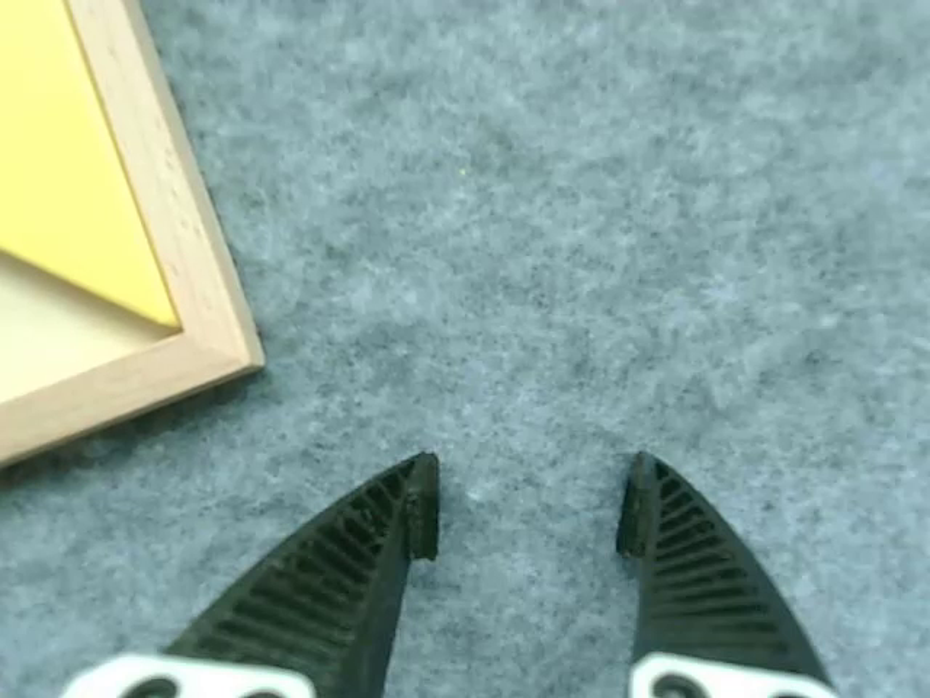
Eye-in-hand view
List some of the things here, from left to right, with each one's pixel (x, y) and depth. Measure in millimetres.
1. yellow puzzle piece: [69, 210], 116 mm
2. wooden tray: [121, 294], 116 mm

